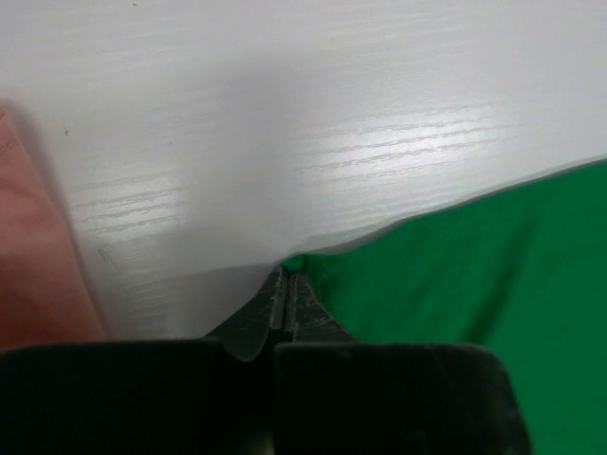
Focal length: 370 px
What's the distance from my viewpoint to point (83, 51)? 121 mm.
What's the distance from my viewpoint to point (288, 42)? 136 mm.
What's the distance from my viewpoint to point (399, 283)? 159 mm.
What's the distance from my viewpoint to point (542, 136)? 168 mm.
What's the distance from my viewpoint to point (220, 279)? 145 mm.
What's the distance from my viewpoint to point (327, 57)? 140 mm.
